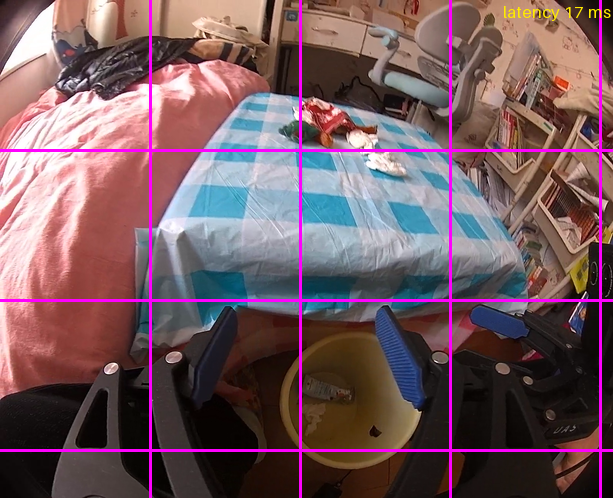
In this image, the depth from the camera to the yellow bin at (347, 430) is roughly 15.2 inches.
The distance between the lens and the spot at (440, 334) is 14.9 inches.
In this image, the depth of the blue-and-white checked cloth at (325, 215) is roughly 9.5 inches.
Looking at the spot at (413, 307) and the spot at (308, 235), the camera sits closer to the spot at (308, 235).
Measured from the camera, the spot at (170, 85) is 15.8 inches away.
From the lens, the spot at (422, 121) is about 44.0 inches away.
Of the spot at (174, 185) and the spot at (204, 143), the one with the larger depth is the spot at (204, 143).
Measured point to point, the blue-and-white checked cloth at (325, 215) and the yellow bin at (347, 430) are 17.4 inches apart.
